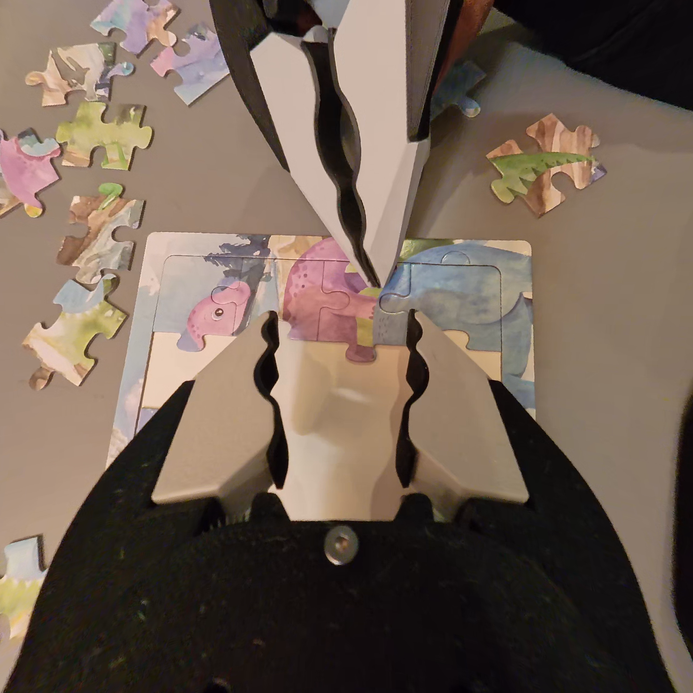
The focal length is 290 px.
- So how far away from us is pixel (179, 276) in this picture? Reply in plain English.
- Looks like 0.17 m.
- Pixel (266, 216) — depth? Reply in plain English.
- About 0.17 m from the camera.
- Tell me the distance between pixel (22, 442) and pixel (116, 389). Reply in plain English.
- 0.06 m or so.
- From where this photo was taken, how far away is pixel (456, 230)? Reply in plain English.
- 0.16 m or so.
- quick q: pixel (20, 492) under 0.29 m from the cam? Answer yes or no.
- yes
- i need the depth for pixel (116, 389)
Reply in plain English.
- Roughly 0.16 m from the viewpoint.
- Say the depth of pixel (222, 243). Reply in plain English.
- Looks like 0.17 m.
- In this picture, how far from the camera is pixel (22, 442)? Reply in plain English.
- Pixel (22, 442) sits about 0.16 m away.
